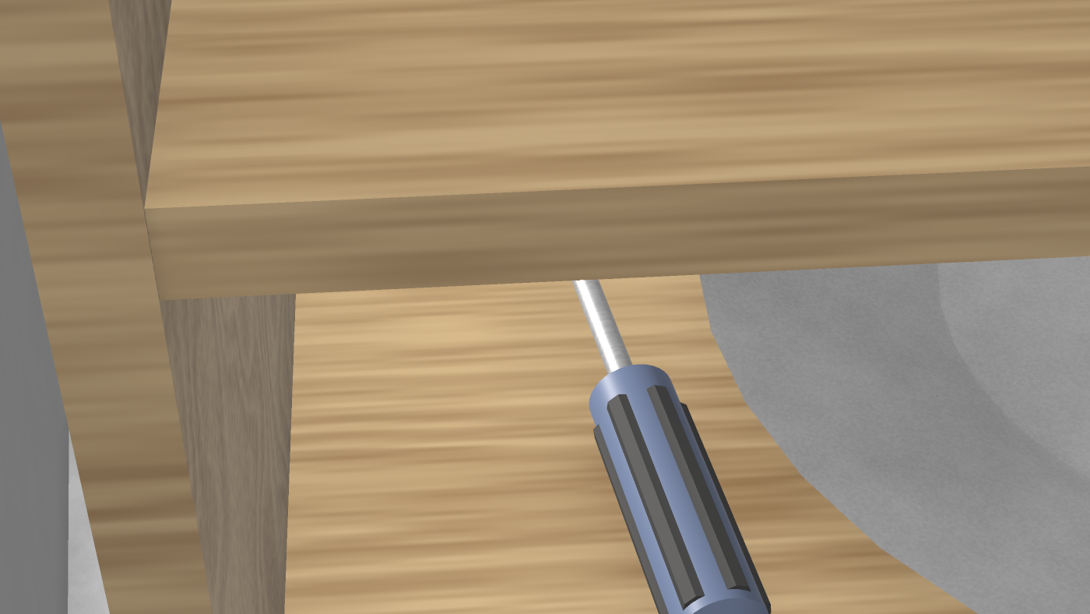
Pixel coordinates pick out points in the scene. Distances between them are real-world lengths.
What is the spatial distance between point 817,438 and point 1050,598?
0.053m

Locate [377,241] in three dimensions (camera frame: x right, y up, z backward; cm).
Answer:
(-1.8, 0.7, -21.2)

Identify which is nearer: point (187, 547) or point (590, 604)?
point (187, 547)

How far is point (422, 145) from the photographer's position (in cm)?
21.5

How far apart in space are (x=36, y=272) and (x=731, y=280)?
0.212m

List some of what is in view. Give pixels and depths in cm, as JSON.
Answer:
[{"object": "screwdriver", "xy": [666, 482], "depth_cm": 35.5}]

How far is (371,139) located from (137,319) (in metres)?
0.032

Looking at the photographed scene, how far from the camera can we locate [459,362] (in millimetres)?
405

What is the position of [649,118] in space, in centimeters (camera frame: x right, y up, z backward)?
(1.2, 2.1, -21.9)

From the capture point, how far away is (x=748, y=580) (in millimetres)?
341

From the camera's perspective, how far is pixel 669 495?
1.158ft

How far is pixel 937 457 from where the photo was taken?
368 mm

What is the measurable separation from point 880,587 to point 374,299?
12.6 centimetres

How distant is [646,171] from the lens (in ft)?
0.695

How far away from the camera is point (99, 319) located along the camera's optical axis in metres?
0.216

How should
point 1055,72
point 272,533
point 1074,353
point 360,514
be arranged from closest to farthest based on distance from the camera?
point 1055,72, point 272,533, point 360,514, point 1074,353

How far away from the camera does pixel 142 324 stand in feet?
0.711

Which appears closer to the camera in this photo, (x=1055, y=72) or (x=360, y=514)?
(x=1055, y=72)
